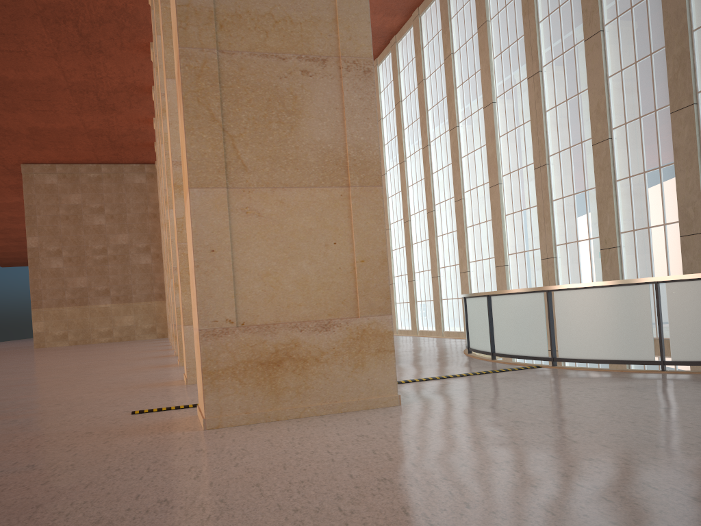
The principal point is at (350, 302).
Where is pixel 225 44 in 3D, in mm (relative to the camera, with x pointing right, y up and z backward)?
(-1872, 3862, -9076)

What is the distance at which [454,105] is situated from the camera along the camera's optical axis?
29.1m

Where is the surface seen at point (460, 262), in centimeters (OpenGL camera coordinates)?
(538, 196, -2966)

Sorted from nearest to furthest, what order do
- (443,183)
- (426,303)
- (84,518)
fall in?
(84,518)
(443,183)
(426,303)

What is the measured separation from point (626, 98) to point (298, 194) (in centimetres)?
1420

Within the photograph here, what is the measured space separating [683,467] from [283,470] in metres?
3.73

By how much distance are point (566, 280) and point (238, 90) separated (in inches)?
648

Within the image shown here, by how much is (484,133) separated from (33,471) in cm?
2419

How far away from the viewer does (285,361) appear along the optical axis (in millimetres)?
9169

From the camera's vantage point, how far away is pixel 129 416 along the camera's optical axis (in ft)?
34.7

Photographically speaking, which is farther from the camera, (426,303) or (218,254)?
(426,303)

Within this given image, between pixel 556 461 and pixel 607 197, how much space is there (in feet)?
53.0

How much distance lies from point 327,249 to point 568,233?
594 inches

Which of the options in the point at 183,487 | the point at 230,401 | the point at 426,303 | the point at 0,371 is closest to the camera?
the point at 183,487

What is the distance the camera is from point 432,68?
31409mm

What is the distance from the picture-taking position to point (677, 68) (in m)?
16.8

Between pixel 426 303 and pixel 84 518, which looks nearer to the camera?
pixel 84 518

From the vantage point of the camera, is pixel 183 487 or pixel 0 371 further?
pixel 0 371

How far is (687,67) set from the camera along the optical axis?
54.2 ft

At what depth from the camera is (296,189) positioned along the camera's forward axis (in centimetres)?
933

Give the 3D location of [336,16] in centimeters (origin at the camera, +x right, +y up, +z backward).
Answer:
(-22, 453, -961)

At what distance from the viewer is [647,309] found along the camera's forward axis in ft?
37.4

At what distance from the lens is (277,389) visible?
912cm
